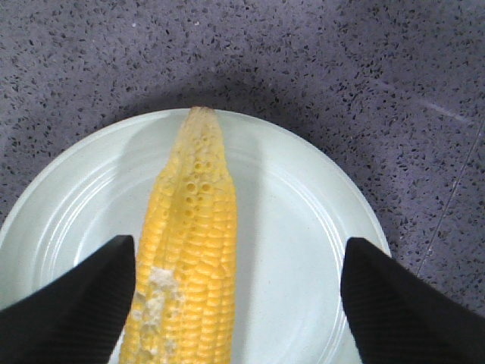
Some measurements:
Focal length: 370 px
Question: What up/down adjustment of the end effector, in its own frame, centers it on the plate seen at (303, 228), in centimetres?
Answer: In the end effector's frame, the vertical correction needed to align with the plate seen at (303, 228) is 2.5 cm down.

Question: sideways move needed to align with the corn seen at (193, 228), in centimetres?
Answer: For the corn seen at (193, 228): 1.9 cm to the left.

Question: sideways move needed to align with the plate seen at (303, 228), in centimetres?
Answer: For the plate seen at (303, 228): 3.1 cm to the right.

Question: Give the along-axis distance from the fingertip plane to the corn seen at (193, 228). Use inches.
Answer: 1.0 in ahead.

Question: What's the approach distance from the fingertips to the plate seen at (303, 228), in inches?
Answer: 2.5 in more.

